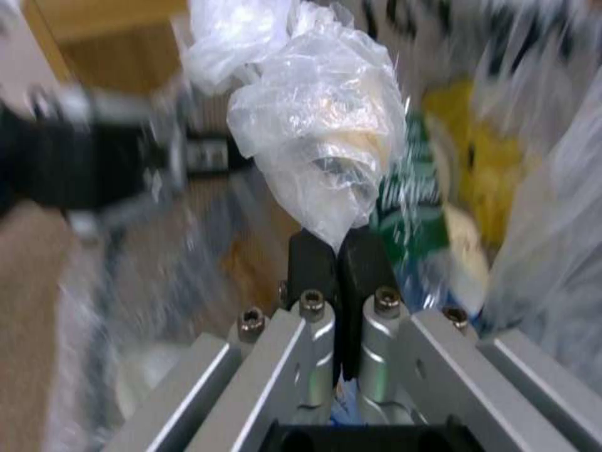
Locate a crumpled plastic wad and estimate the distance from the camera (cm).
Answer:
(320,134), 10.9 cm

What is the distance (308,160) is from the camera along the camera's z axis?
11.2cm

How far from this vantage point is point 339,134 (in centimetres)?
11.0

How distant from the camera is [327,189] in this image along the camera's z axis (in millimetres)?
114

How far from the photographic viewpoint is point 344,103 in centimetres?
11.3
